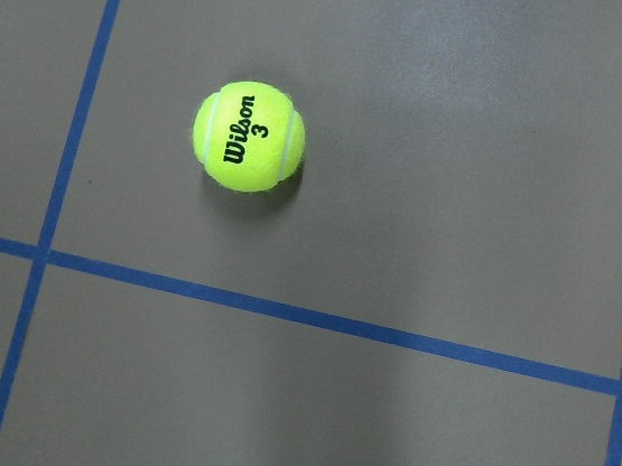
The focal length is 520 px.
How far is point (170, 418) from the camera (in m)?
0.347
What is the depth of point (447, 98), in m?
0.356
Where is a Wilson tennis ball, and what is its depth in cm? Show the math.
Position in the image: (248, 132)
Endpoints: (193, 136), (304, 136)
Size in pixels = 304 - 193 = 111 px
Physical size: about 6.6 cm
Depth = focal length * physical size / size in pixels = 520 * 6.6 / 111 = 30.9 cm
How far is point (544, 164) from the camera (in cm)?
34.7
